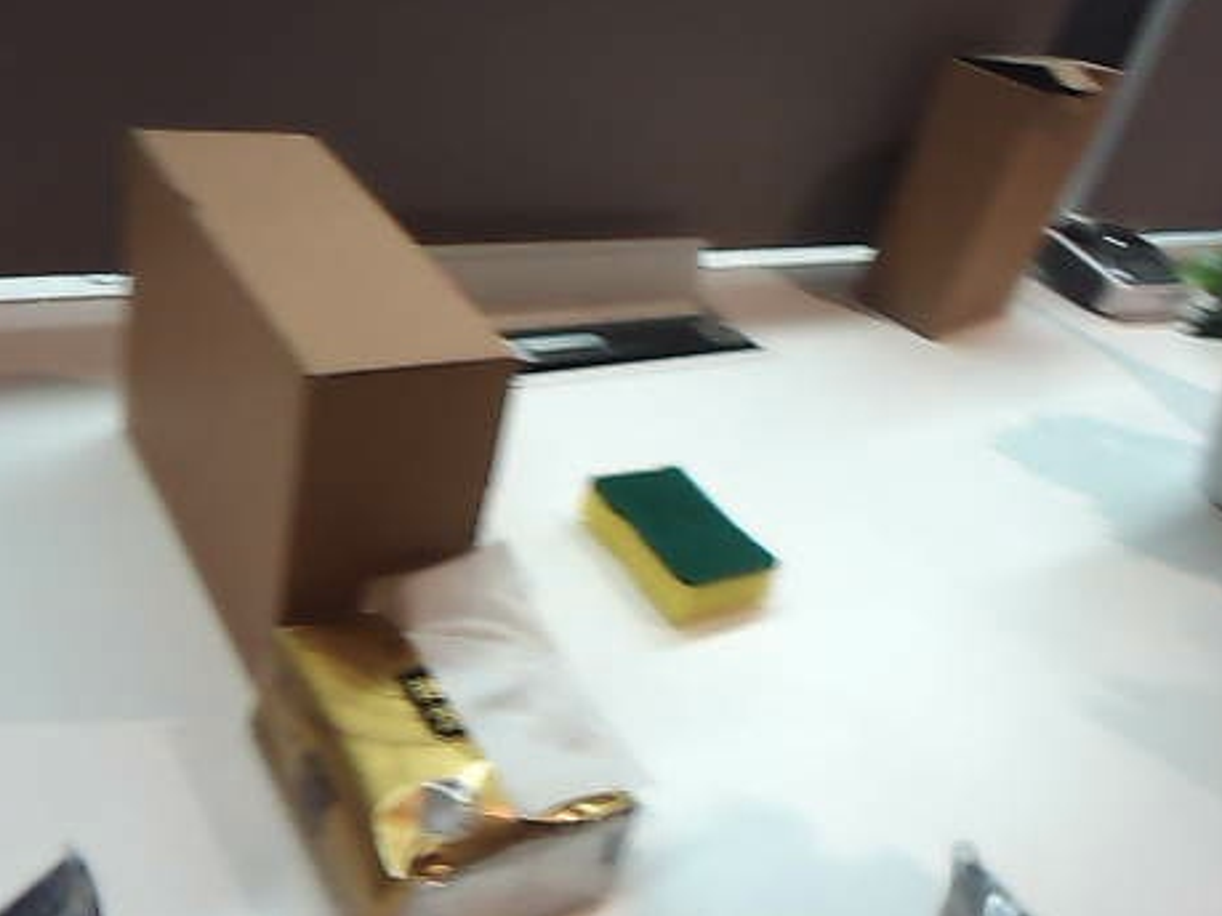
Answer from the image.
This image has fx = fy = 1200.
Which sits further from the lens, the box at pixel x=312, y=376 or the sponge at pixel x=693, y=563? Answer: That would be the sponge.
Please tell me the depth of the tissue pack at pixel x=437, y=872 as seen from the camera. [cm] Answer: The depth is 41.1 centimeters.
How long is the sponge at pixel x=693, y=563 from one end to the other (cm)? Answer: Probably 10.9 centimeters.
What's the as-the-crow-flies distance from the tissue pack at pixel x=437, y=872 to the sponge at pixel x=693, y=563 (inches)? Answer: Somewhere around 10.9 inches.
